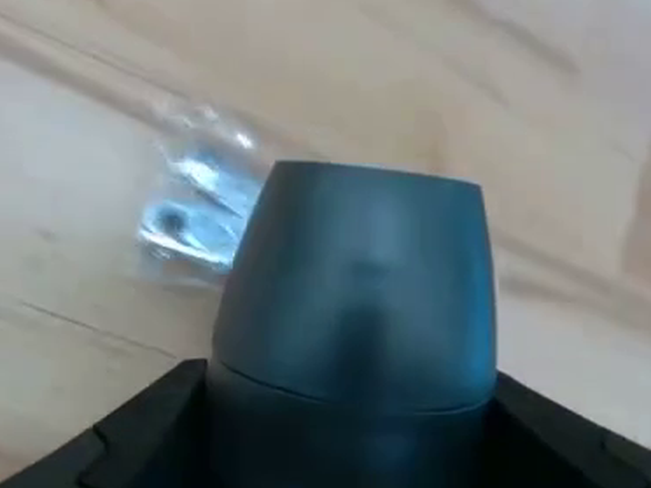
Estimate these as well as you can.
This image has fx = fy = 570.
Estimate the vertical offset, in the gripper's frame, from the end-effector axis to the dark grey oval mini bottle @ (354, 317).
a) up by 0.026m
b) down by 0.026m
a
